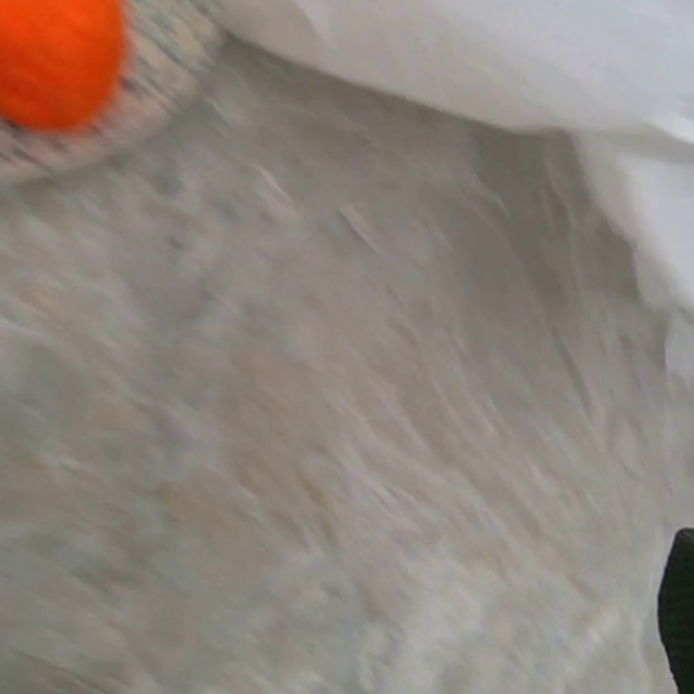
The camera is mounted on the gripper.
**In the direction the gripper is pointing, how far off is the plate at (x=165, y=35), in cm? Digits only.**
25.6

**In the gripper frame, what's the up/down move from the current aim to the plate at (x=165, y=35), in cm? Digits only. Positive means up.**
+4.5

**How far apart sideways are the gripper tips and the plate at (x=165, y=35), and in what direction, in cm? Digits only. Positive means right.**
-6.7

